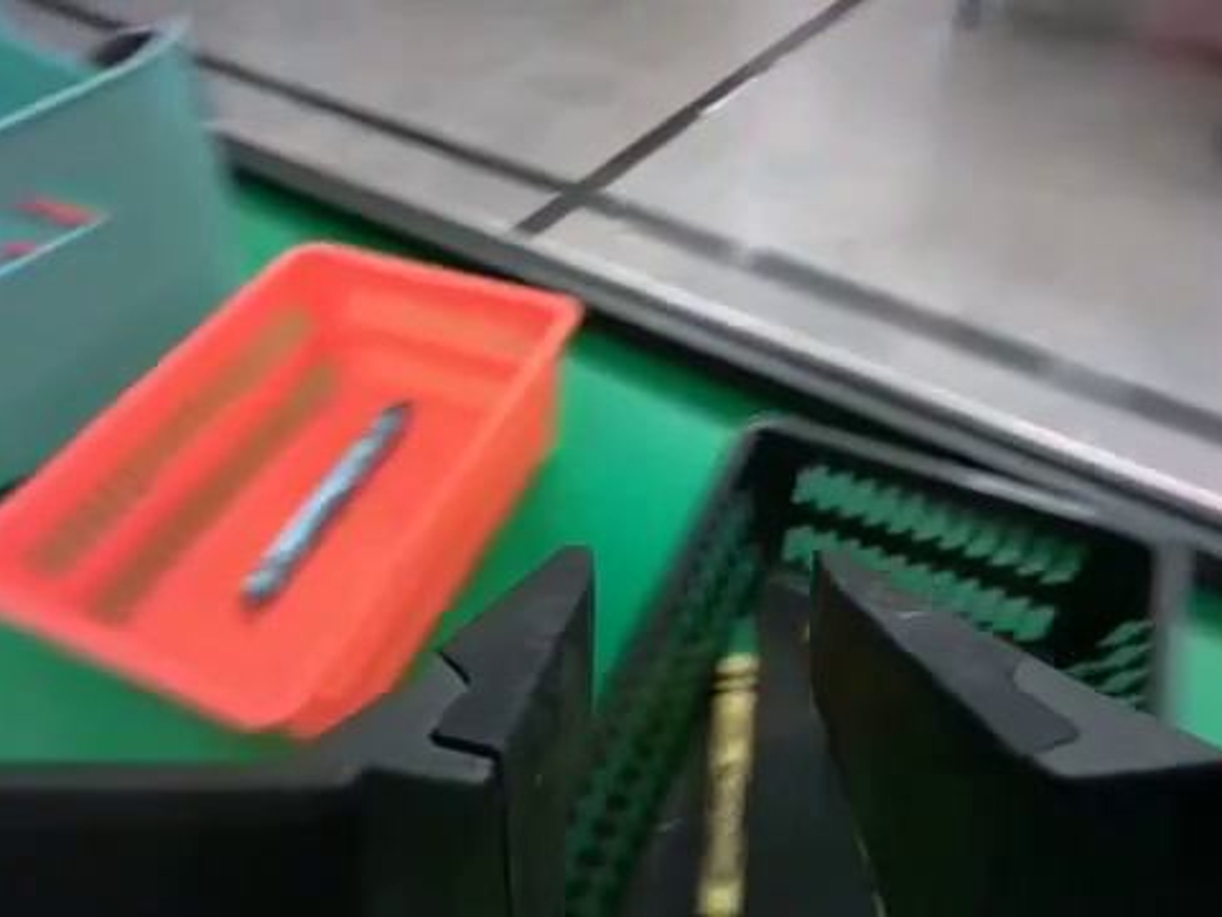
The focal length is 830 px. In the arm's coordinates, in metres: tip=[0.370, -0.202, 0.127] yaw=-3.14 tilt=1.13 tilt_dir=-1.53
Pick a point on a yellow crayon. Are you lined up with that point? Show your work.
Yellow crayon: at (721, 762)
Going straight down, the gripper lands at: (731, 890)
Error right in the image: about 0.000 m
Error up in the image: about 0.029 m
Image right, in the arm's axes = (cos(yaw), sin(yaw)) = (cos(-3.14), sin(-3.14)) = (-1.000, -0.002)
Image up, in the arm's axes = (-sin(yaw), cos(yaw)) = (0.002, -1.000)
Move = error right * image right + error up * image up = 0.000 * (-1.000, -0.002) + 0.029 * (0.002, -1.000) = (0.000, -0.029) m
Target = tip + move = (0.370, -0.202) + (0.000, -0.029) = (0.370, -0.231) m
Length of the move = sqrt(0.000^2 + (-0.029)^2) = 0.029 m
Lined up (within 0.02 m)? 0.029 >= 0.02, so no
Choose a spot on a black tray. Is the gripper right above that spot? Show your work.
Black tray: at (950, 551)
Going straight down, the gripper lands at: (731, 890)
Error right in the image: about 0.066 m
Error up in the image: about 0.077 m
Image right, in the arm's axes = (cos(yaw), sin(yaw)) = (cos(-3.14), sin(-3.14)) = (-1.000, -0.002)
Image up, in the arm's axes = (-sin(yaw), cos(yaw)) = (0.002, -1.000)
Move = error right * image right + error up * image up = 0.066 * (-1.000, -0.002) + 0.077 * (0.002, -1.000) = (-0.066, -0.077) m
Target = tip + move = (0.370, -0.202) + (-0.066, -0.077) = (0.304, -0.279) m
Length of the move = sqrt((-0.066)^2 + (-0.077)^2) = 0.101 m
Lined up (within 0.02 m)? 0.101 >= 0.02, so no
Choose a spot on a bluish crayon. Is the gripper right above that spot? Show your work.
Bluish crayon: at (329, 500)
Going straight down, the gripper lands at: (731, 890)
Error right in the image: about -0.127 m
Error up in the image: about 0.120 m
Image right, in the arm's axes = (cos(yaw), sin(yaw)) = (cos(-3.14), sin(-3.14)) = (-1.000, -0.002)
Image up, in the arm's axes = (-sin(yaw), cos(yaw)) = (0.002, -1.000)
Move = error right * image right + error up * image up = -0.127 * (-1.000, -0.002) + 0.120 * (0.002, -1.000) = (0.127, -0.120) m
Target = tip + move = (0.370, -0.202) + (0.127, -0.120) = (0.497, -0.322) m
Length of the move = sqrt(0.127^2 + (-0.120)^2) = 0.175 m
Lined up (within 0.02 m)? 0.175 >= 0.02, so no
